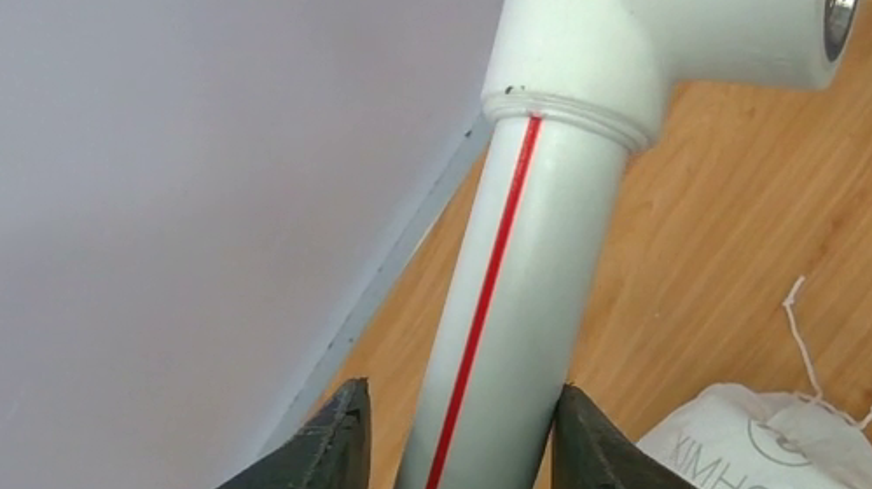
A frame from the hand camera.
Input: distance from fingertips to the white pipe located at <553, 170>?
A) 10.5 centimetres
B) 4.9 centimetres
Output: B)
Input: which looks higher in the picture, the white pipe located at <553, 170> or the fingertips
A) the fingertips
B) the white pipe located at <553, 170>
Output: B)
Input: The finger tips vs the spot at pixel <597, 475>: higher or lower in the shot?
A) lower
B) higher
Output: B)
